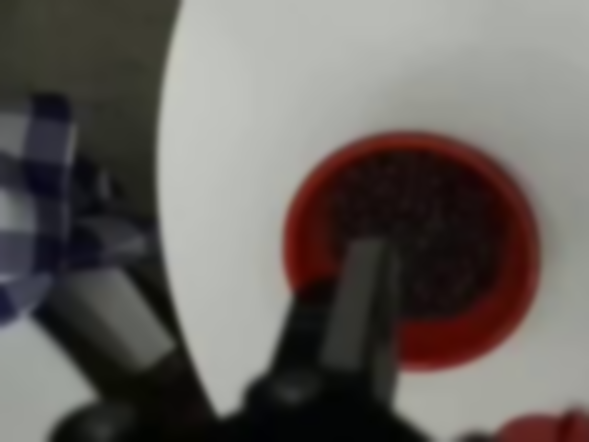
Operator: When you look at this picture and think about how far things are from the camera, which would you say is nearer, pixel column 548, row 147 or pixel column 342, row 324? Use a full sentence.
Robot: For pixel column 548, row 147 versus pixel column 342, row 324, closer to the camera is pixel column 342, row 324.
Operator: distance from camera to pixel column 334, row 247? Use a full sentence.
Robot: Pixel column 334, row 247 has a depth from the camera of 732 mm.
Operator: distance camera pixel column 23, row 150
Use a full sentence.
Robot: Seen from the camera, pixel column 23, row 150 lies at a depth of 1148 mm.
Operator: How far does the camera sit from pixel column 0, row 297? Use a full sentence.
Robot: In camera coordinates, pixel column 0, row 297 has a depth of 1135 mm.
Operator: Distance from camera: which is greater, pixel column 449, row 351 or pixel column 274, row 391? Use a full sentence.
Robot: Between pixel column 449, row 351 and pixel column 274, row 391, the one lying at greater depth is pixel column 449, row 351.
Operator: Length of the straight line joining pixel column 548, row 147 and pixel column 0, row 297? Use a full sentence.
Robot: Measured in 3D, the distance from pixel column 548, row 147 to pixel column 0, row 297 is 654 mm.
